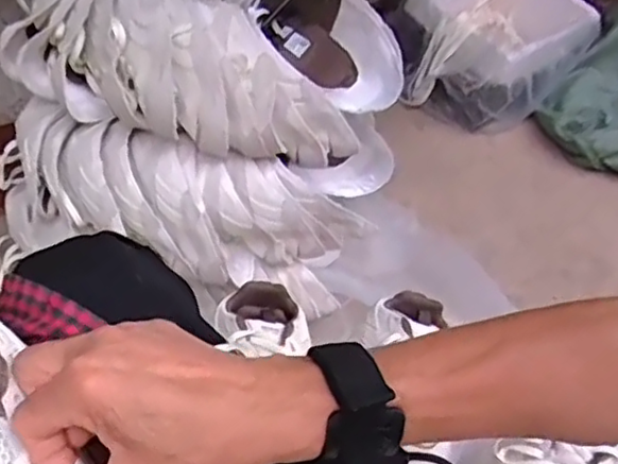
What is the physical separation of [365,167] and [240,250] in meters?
0.252

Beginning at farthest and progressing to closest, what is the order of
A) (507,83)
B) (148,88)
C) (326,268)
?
(507,83) > (326,268) > (148,88)

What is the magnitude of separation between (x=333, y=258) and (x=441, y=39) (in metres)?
0.480

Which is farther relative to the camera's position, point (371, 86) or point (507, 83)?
point (507, 83)

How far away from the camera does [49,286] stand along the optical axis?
0.385 metres

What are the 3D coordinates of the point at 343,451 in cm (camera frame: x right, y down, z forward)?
(1.6, 10.0, 30.6)

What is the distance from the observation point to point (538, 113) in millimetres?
1366

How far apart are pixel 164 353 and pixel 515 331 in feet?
0.533

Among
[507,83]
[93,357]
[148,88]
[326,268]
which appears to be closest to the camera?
[93,357]

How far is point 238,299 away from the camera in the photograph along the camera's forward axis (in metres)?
0.793

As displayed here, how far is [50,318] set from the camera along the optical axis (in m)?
0.375

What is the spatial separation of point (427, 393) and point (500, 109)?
106.3 centimetres

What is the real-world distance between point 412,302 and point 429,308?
21 mm

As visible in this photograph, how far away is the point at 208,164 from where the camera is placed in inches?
30.98

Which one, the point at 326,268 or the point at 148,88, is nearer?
the point at 148,88

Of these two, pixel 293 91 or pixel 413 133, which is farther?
pixel 413 133

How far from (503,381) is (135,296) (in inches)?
8.19

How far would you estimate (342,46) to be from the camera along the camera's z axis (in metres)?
0.914

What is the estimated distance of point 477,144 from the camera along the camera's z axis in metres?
1.308

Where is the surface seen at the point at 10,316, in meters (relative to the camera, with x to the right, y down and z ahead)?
(-0.174, 0.050, 0.392)

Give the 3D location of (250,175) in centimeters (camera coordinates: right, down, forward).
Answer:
(-6.9, -6.2, 80.9)

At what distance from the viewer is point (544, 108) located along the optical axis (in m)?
1.403

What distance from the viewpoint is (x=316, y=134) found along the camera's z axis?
830 mm
